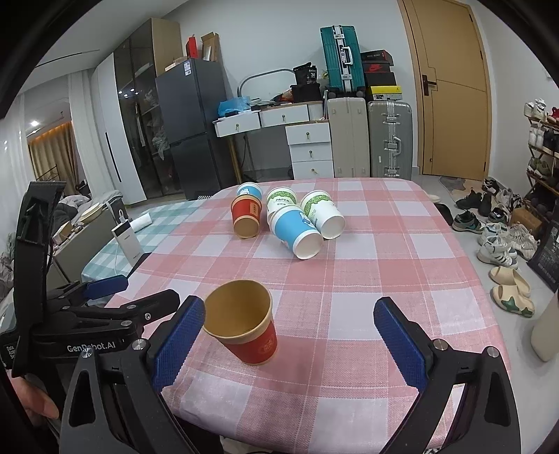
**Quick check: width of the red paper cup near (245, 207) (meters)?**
0.058 m

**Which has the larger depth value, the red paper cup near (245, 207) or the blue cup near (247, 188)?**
the blue cup

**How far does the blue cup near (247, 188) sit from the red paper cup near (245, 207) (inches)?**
4.1 in

